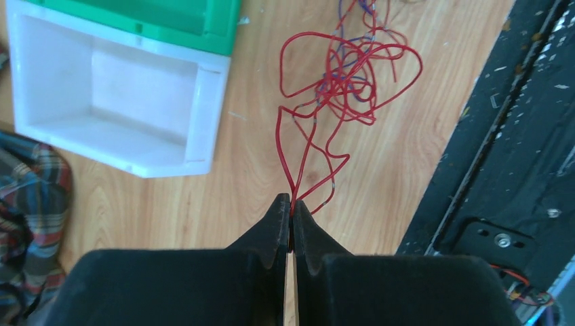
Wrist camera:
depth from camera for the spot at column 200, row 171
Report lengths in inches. 11.9
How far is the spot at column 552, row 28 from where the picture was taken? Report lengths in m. 0.242
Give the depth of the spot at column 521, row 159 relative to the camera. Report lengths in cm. 27.3
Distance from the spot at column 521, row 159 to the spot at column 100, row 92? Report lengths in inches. 17.8
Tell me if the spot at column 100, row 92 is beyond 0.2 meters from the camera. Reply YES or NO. YES.
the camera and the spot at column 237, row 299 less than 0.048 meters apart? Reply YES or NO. YES.
